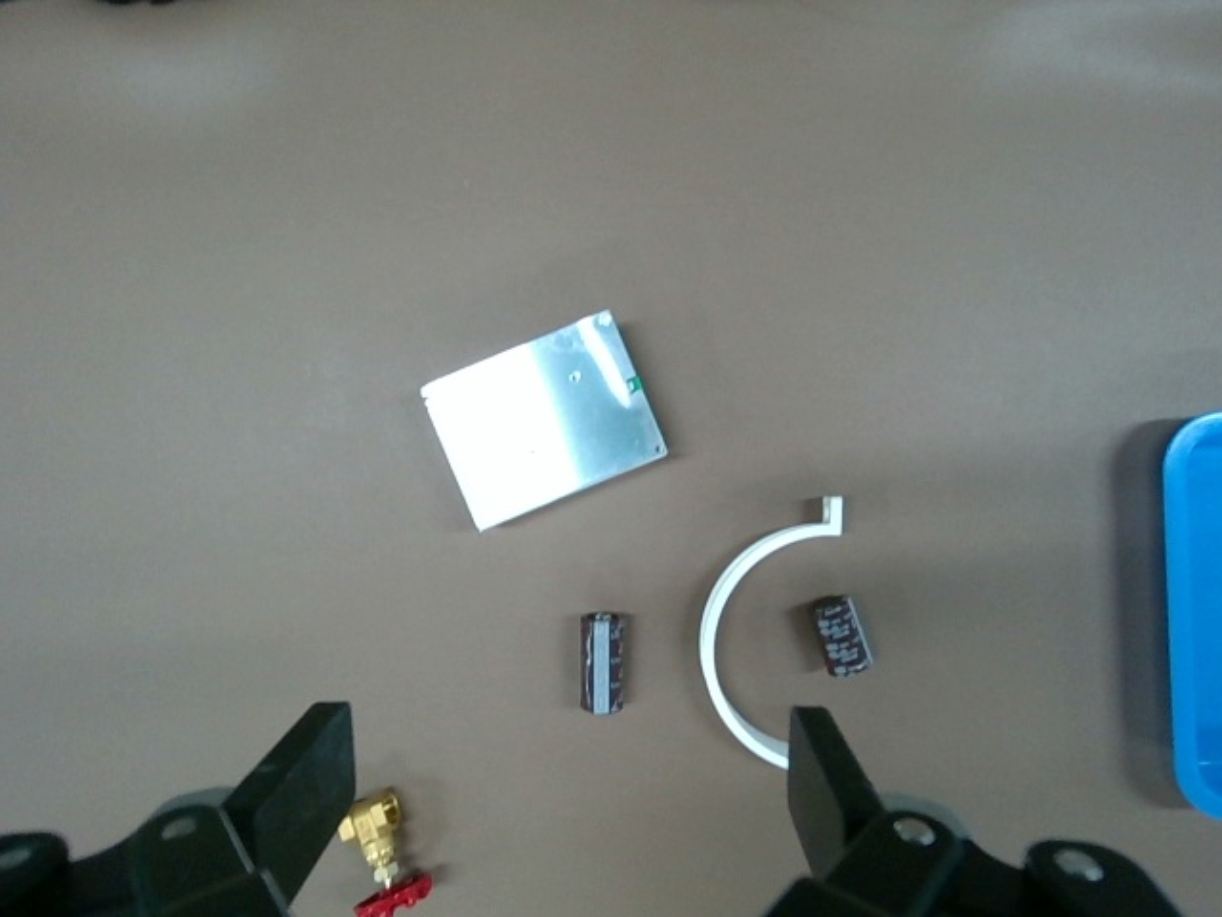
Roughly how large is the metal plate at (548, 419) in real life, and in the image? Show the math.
Actual size ≈ 13.0 cm
Edge pixels: (449, 458), (641, 381)
Size in pixels = √((641 − 449)² + (458 − 381)²) = 207 px
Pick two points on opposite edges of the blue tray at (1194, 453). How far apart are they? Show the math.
Actual size ≈ 24.5 cm
Edge pixels: (1192, 421), (1192, 803)
Size in pixels = 803 − 421 = 382 px
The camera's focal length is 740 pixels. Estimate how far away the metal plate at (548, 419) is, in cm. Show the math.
Distance from the camera = focal length × actual size / size in pixels = 740 × 13.0 / 207 = 46.5 cm
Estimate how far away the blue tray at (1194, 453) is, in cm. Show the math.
Distance from the camera = focal length × actual size / size in pixels = 740 × 24.5 / 382 = 47.5 cm
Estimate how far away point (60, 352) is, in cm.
51.0
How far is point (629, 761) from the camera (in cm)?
50.9
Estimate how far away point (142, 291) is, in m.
0.51
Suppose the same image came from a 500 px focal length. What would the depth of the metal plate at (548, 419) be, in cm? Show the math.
Distance from the camera = focal length × actual size / size in pixels = 500 × 13.0 / 207 = 31.4 cm
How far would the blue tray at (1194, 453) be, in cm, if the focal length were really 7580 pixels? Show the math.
Distance from the camera = focal length × actual size / size in pixels = 7580 × 24.5 / 382 = 486.2 cm
